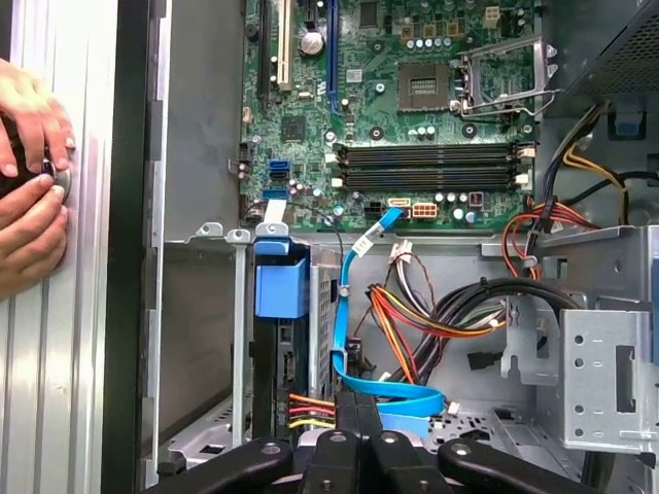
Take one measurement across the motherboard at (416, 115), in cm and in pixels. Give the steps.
True size: about 23.9 cm
Edges: (242, 114), (533, 116)
Apparent size = sqrt((533 - 242)^2 + (116 - 114)^2) = 291 px
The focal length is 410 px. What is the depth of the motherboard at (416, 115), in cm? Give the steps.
Distance = focal length * true size / apparent size = 410 * 23.9 / 291 = 33.7 cm
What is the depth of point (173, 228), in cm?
26.2
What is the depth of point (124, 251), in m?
0.203
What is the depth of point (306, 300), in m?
0.213
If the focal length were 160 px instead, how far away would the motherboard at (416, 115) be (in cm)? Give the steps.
Distance = focal length * true size / apparent size = 160 * 23.9 / 291 = 13.1 cm
